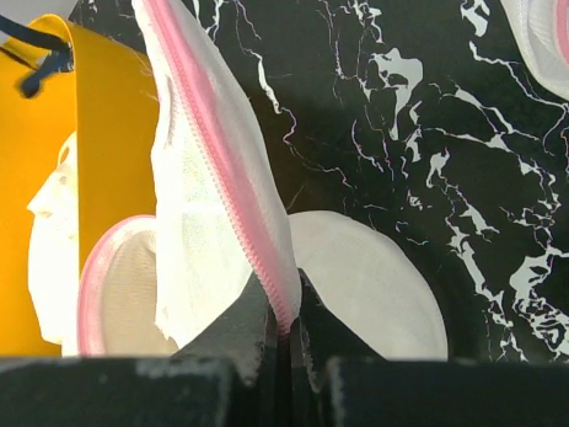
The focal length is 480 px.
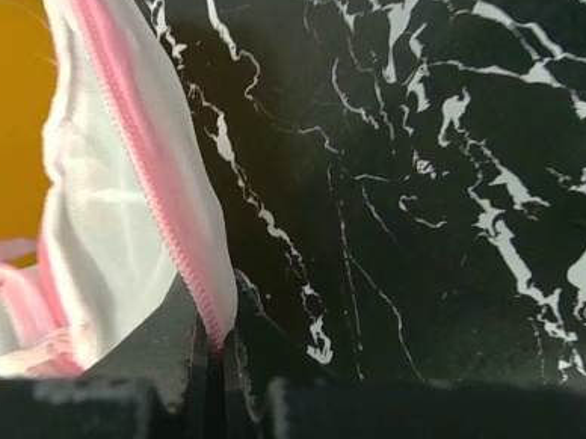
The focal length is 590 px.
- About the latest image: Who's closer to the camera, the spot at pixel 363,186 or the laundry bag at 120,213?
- Comparing the spot at pixel 363,186 and the laundry bag at 120,213, the smaller distance from the camera belongs to the laundry bag at 120,213.
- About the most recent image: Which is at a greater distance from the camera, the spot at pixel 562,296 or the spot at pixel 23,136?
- Between the spot at pixel 562,296 and the spot at pixel 23,136, the one lying at greater depth is the spot at pixel 23,136.
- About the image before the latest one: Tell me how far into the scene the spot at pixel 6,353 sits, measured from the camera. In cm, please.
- The distance from the camera to the spot at pixel 6,353 is 44.5 cm.
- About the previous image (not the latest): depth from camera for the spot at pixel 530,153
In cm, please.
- The depth of the spot at pixel 530,153 is 24.6 cm.
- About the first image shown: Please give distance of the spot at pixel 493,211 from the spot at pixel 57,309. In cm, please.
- The spot at pixel 493,211 and the spot at pixel 57,309 sit about 35.9 cm from each other.
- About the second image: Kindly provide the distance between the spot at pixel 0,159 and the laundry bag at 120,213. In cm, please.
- The vector from the spot at pixel 0,159 to the laundry bag at 120,213 has a length of 13.0 cm.
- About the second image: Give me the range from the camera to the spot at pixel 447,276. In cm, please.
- Measured from the camera, the spot at pixel 447,276 is 25.6 cm away.
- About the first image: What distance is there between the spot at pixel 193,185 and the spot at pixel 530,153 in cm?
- In the real scene, the spot at pixel 193,185 and the spot at pixel 530,153 are separated by 17.1 cm, point to point.
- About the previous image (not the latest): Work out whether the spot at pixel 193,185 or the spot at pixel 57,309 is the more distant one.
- Between the spot at pixel 193,185 and the spot at pixel 57,309, the more distant from the lens is the spot at pixel 57,309.
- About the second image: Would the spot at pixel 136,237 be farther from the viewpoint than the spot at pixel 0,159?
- Nope.
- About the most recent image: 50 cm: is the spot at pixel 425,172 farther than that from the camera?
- Nope.
